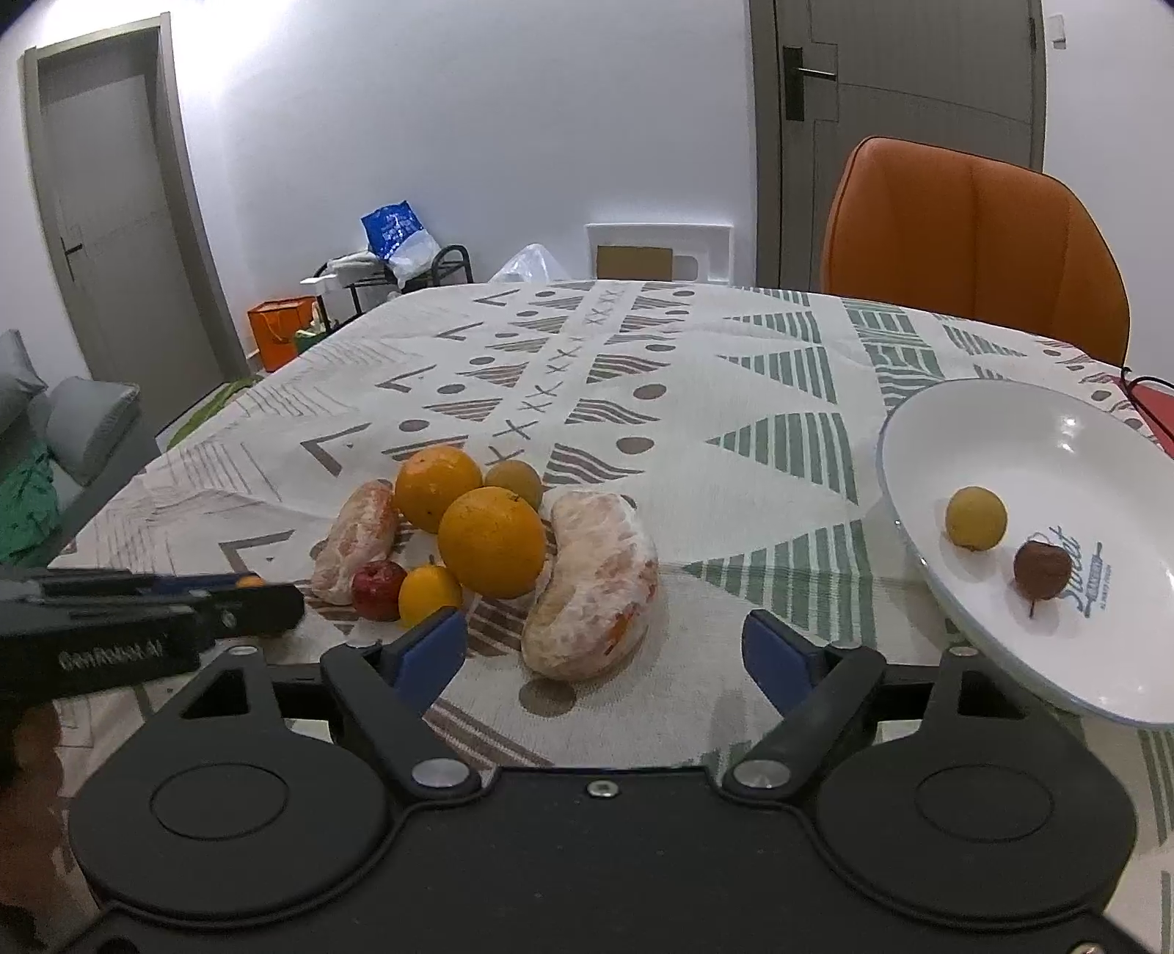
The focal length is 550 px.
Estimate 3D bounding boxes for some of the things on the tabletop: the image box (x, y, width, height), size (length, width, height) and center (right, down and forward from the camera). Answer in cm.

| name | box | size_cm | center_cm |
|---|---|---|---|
| red round fruit | [351, 560, 55, 61] | [2.3, 1.6, 1.8] | [-8.0, 4.5, 19.8] |

